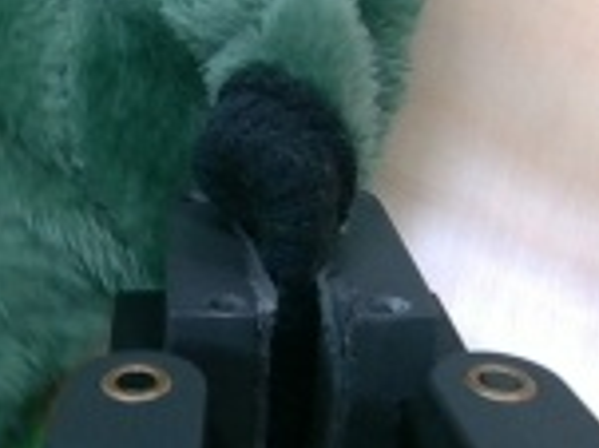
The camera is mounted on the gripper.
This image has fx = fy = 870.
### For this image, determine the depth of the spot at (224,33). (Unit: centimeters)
9.2cm

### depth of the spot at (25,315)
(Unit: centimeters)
9.3cm

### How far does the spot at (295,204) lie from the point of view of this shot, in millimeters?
83mm

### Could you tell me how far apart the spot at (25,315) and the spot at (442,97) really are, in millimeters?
72mm

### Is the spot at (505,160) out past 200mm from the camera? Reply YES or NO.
NO

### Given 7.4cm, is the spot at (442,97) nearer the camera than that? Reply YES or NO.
NO

